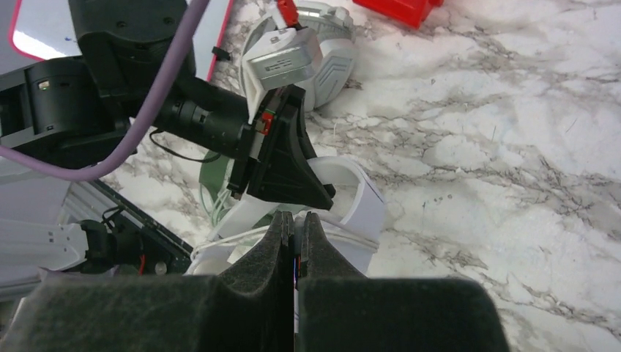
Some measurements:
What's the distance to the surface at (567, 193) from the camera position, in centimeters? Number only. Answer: 37.8
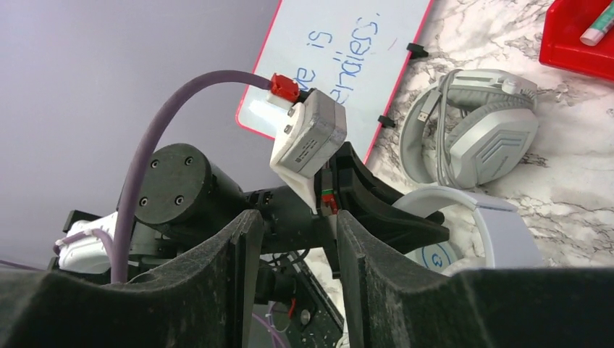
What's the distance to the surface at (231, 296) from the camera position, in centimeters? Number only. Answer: 9.7
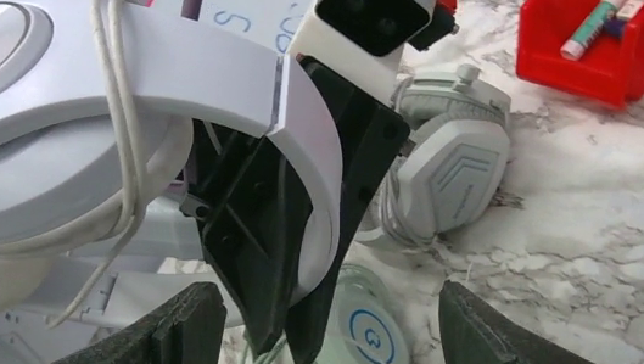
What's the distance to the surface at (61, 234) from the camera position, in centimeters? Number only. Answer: 14.0
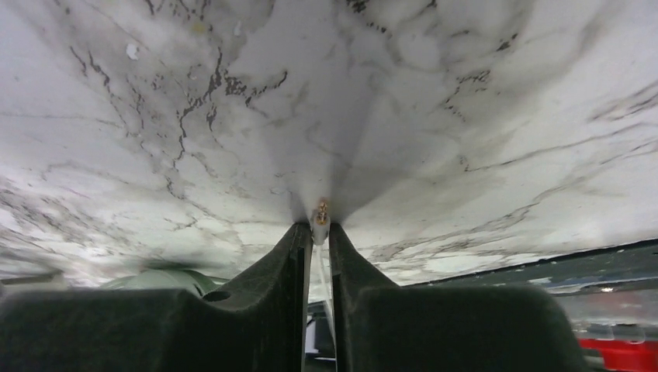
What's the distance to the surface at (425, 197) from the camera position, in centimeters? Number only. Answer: 11.5
